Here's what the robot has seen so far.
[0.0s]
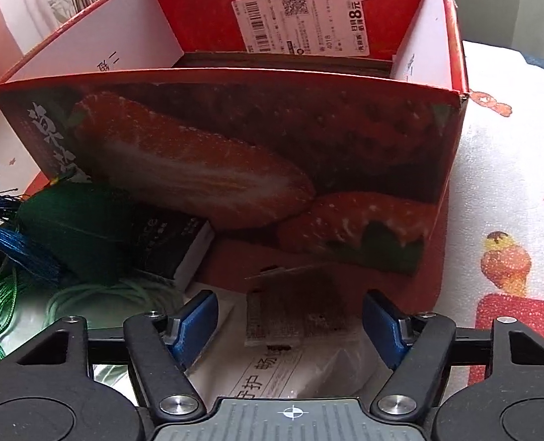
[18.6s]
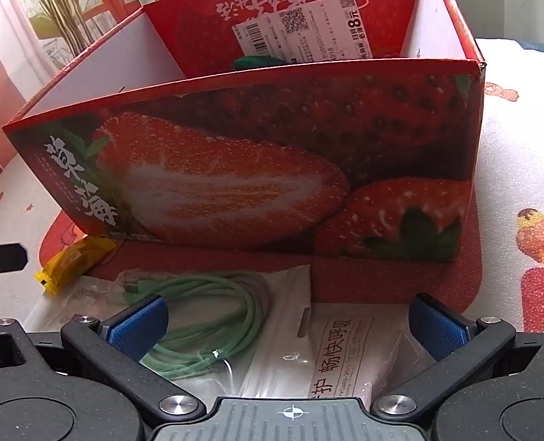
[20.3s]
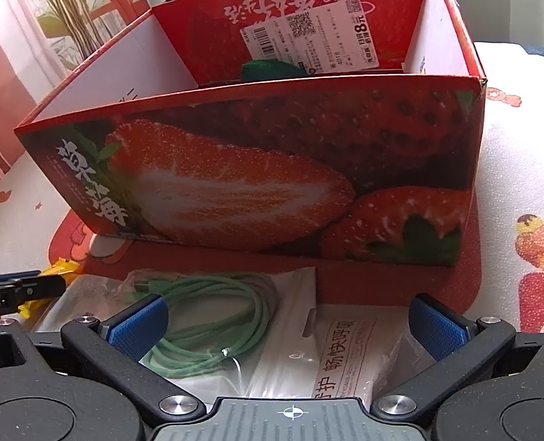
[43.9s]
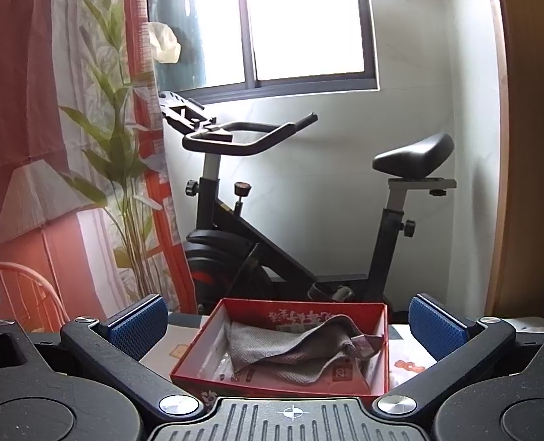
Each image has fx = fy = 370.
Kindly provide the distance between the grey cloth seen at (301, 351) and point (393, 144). Somewhere around 0.909 meters.
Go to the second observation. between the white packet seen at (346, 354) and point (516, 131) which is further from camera Point (516, 131), I'd say.
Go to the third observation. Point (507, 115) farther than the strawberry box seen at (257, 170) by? About 0.087 meters.
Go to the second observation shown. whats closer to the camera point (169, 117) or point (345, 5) Looks like point (169, 117).
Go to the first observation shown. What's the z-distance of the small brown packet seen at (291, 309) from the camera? The depth is 0.181 meters.
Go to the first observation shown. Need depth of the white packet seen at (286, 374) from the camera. It's roughly 0.144 meters from the lens.
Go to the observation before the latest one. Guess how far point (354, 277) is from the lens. It's roughly 0.219 meters from the lens.
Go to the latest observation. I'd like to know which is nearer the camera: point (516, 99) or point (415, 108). Point (516, 99).
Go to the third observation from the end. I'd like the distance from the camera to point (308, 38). The camera is 0.325 meters from point (308, 38).
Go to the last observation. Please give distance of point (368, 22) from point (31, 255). About 1.311 meters.
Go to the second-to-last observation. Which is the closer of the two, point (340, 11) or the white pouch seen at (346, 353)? The white pouch seen at (346, 353) is nearer.
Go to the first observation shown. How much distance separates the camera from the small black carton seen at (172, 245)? Around 0.218 meters.
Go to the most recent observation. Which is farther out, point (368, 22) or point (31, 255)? My answer is point (368, 22).
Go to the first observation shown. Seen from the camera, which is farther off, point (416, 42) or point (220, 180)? The farther one is point (416, 42).
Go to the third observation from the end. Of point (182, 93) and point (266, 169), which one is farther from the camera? Point (266, 169), by depth.
